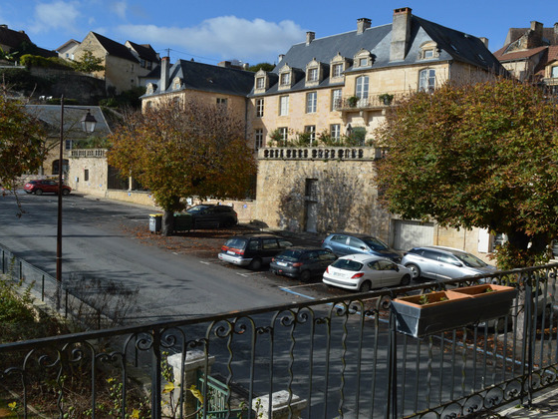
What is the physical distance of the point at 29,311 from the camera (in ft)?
39.9

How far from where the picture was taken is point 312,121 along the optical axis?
4426cm

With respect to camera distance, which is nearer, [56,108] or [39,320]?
[39,320]

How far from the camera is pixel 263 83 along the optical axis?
4923cm

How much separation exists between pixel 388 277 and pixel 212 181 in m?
13.0

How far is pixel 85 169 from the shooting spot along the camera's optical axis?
165ft

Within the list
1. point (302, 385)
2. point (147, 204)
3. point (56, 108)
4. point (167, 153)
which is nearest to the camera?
point (302, 385)

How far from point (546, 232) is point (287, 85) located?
1402 inches

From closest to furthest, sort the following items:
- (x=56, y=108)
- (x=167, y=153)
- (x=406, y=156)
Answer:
1. (x=406, y=156)
2. (x=167, y=153)
3. (x=56, y=108)

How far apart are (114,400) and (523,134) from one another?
35.0 ft

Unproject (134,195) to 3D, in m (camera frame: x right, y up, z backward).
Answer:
(-12.49, 1.24, -44.27)

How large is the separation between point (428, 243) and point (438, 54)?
15164 mm

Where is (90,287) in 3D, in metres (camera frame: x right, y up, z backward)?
(-5.41, -2.24, -14.69)

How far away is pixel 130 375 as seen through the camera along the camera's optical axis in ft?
28.0

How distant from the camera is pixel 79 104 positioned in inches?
2690

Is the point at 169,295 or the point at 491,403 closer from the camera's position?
the point at 491,403

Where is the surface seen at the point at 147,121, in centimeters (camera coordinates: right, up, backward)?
(-767, 516, -3011)

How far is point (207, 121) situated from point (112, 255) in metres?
13.0

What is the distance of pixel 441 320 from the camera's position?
410cm

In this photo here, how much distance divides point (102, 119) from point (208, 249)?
124 ft

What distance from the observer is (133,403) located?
8.27 m

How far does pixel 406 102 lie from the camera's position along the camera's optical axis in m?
20.2
